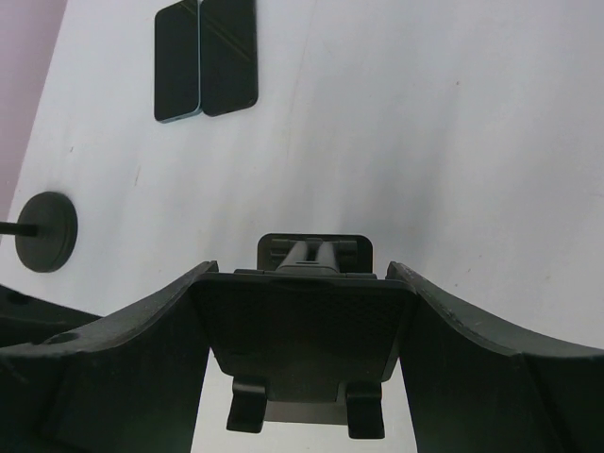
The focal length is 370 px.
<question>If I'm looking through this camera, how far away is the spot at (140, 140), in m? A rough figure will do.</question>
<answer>0.46 m</answer>
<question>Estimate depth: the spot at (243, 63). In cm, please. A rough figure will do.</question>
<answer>40 cm</answer>
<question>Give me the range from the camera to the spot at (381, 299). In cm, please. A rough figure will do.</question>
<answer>11 cm</answer>
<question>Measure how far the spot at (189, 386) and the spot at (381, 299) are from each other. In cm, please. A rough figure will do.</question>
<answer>6 cm</answer>
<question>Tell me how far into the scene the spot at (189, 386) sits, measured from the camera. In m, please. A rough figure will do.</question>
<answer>0.11 m</answer>
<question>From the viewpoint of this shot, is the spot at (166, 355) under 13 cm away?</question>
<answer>yes</answer>
